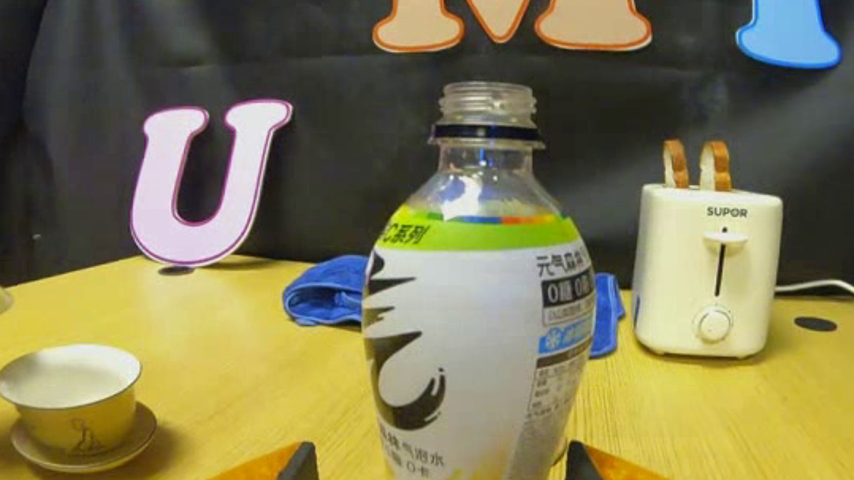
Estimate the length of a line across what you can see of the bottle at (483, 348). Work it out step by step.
Real span: about 5.5 cm
Edges: (366, 348), (588, 348)
Span in the image = 588 - 366 = 222 px
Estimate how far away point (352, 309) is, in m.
0.527
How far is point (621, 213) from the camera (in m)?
0.683
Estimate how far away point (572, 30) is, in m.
0.617
